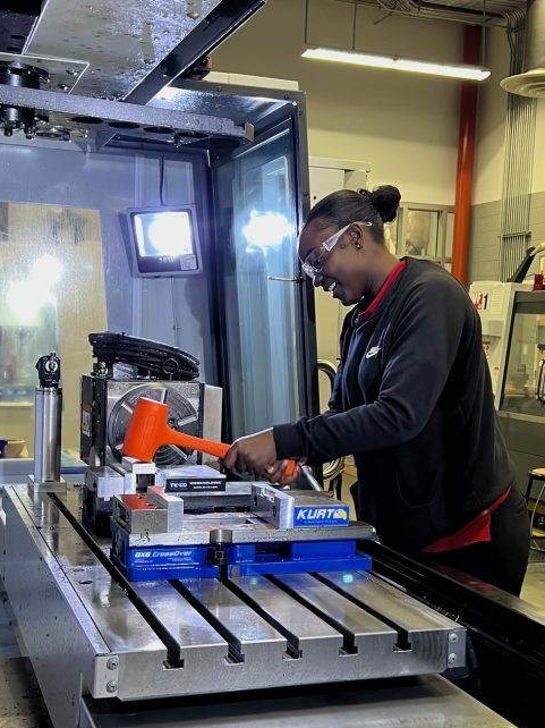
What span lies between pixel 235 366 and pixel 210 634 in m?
1.98

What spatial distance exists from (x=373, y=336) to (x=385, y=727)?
36.8 inches

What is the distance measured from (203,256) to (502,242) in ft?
15.4

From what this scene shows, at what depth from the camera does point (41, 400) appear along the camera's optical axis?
2257 millimetres

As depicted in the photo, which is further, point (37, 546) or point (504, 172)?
point (504, 172)

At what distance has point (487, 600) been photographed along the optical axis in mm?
1383

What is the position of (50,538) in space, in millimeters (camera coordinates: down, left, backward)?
(316, 403, -1592)

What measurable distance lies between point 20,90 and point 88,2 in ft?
1.09

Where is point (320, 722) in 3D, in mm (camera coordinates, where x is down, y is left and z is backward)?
(437, -58, -1068)

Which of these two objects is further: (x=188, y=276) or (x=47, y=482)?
(x=188, y=276)

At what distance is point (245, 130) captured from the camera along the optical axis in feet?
5.91

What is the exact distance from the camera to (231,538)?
1349mm

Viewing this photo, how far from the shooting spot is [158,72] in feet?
5.67

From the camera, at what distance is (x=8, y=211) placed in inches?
113

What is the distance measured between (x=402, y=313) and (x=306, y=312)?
827mm

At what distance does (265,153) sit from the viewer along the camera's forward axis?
2703 mm

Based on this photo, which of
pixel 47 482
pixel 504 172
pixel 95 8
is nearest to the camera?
pixel 95 8

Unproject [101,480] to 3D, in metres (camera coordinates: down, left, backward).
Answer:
(0.21, 0.31, -1.61)

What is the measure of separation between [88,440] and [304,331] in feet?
2.29

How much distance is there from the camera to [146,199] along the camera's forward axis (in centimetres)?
301

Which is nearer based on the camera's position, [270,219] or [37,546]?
[37,546]

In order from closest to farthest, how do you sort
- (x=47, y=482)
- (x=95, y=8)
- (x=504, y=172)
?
(x=95, y=8), (x=47, y=482), (x=504, y=172)

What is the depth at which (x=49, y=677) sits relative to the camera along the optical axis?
4.28 ft
